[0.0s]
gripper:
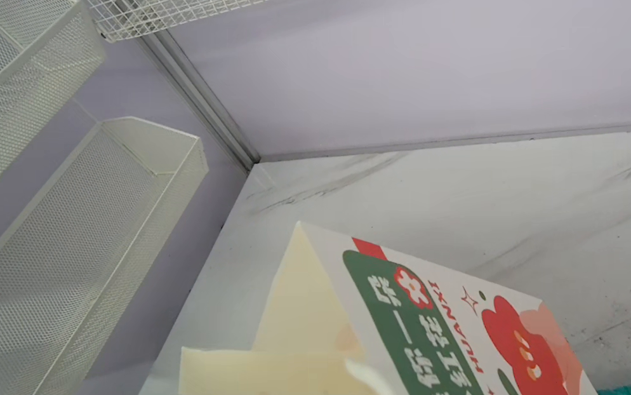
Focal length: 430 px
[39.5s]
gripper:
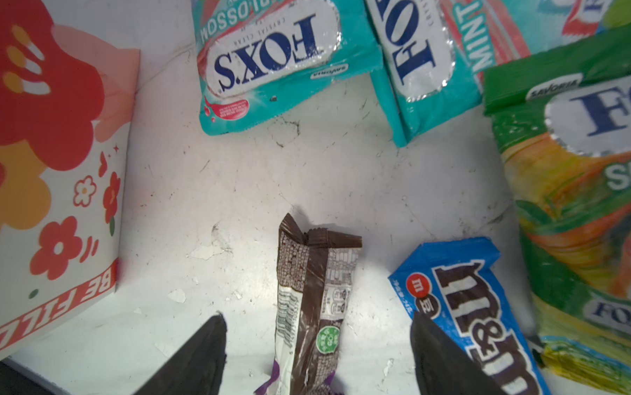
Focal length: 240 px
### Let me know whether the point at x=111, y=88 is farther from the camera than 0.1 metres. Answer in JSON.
{"value": true}

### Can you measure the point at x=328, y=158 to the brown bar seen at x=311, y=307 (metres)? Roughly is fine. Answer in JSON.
{"value_m": 0.09}

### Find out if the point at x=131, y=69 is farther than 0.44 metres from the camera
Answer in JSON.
{"value": false}

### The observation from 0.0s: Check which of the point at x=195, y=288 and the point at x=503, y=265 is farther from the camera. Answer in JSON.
{"value": "point at x=195, y=288"}

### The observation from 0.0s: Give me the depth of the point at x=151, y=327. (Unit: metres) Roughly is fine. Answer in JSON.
{"value_m": 0.68}

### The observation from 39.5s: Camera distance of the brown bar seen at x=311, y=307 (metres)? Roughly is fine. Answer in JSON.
{"value_m": 0.14}

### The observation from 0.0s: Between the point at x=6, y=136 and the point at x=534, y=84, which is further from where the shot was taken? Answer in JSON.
{"value": "point at x=534, y=84"}

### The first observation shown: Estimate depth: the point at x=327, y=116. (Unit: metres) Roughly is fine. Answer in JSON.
{"value_m": 0.72}

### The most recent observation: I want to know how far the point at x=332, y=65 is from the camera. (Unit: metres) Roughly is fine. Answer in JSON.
{"value_m": 0.14}

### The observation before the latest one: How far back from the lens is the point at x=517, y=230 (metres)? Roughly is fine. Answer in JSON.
{"value_m": 0.48}

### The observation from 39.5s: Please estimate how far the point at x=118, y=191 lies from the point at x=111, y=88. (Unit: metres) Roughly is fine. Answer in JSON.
{"value_m": 0.08}

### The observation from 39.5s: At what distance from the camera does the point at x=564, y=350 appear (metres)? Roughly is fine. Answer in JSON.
{"value_m": 0.12}

